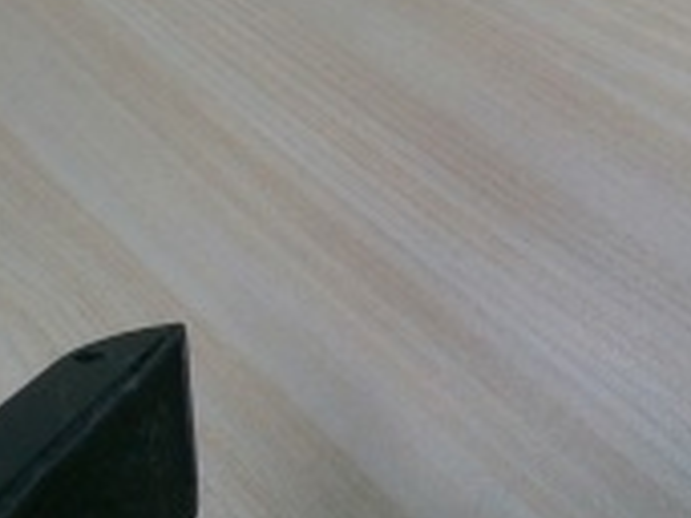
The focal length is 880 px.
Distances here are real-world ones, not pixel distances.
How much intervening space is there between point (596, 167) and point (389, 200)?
37mm

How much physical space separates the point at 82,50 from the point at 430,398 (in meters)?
0.112

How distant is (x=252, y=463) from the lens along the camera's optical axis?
138 mm

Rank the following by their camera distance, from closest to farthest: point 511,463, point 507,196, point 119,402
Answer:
1. point 119,402
2. point 511,463
3. point 507,196

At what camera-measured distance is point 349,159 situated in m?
0.166

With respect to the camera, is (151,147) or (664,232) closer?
(664,232)

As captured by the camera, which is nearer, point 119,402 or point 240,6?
point 119,402

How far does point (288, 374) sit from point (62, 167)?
6.8 centimetres

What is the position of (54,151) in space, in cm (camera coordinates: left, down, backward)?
(5.6, -2.1, -18.3)

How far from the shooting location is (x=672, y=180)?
14.7cm

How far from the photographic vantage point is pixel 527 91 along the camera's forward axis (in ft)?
0.539

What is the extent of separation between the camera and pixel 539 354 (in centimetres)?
13.6

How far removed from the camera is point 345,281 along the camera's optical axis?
0.152 metres

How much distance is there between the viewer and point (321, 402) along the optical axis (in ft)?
0.462

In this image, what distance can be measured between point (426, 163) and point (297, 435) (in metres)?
0.055

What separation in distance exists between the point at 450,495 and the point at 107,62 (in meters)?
0.119

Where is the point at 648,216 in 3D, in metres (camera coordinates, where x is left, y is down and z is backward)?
(-0.051, -0.007, -0.144)

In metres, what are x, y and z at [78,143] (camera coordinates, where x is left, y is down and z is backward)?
(0.051, -0.022, -0.183)

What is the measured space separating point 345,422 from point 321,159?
2.08 inches

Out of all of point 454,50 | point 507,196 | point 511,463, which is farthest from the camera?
point 454,50

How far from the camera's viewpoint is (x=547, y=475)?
12.5 cm

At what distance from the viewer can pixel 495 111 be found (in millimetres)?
163

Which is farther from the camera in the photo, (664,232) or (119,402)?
(664,232)
